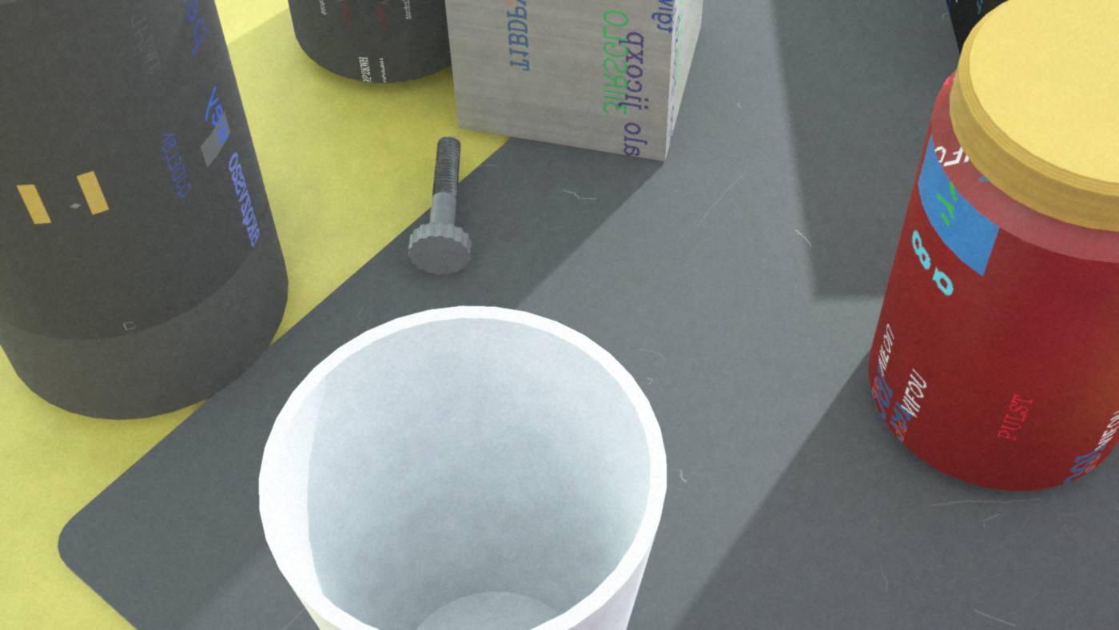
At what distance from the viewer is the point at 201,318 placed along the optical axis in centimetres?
40.7

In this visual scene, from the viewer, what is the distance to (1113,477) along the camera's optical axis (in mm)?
409

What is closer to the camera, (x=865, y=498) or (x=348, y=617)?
(x=348, y=617)

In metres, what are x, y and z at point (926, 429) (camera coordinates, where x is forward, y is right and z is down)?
(0.396, 0.100, 0.031)

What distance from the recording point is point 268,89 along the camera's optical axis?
0.51 metres

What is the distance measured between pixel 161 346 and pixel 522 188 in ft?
0.43

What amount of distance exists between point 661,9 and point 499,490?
16.0cm

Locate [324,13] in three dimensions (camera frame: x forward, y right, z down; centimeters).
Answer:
(48.5, -7.8, -10.0)

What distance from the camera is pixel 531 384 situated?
0.32 metres

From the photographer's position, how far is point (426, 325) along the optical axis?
1.019 ft

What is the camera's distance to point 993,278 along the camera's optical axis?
13.38 inches

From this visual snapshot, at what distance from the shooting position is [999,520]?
0.40m

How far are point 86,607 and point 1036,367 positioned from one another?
255 mm

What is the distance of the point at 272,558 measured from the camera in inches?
15.71

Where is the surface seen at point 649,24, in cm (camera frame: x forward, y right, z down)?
(43.8, 2.7, -8.7)

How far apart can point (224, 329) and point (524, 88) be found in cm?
12.7

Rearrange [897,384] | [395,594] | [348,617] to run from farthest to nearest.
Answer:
1. [897,384]
2. [395,594]
3. [348,617]

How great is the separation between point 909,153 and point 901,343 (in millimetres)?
117

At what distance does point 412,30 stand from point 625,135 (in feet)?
0.26

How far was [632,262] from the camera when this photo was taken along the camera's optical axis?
1.506 feet

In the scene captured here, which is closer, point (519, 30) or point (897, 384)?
point (897, 384)

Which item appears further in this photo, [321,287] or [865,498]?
[321,287]

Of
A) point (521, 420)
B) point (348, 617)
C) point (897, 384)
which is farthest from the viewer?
point (897, 384)
